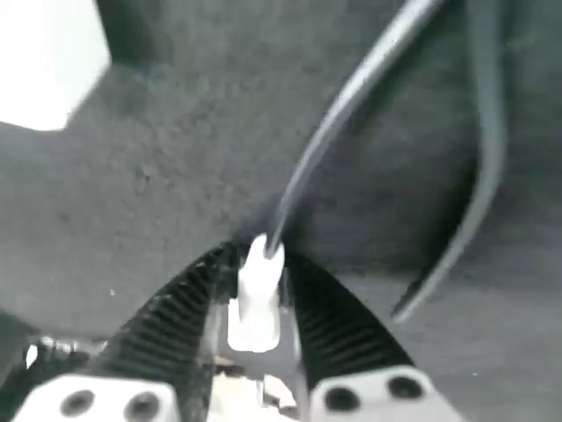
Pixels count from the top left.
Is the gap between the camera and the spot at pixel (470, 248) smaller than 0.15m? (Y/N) Y
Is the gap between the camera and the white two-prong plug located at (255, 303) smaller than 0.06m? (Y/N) N
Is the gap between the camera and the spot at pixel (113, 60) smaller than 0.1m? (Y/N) Y
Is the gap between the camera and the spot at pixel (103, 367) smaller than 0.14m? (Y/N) Y
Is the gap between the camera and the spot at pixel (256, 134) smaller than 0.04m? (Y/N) N
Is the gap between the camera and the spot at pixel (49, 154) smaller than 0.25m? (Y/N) Y
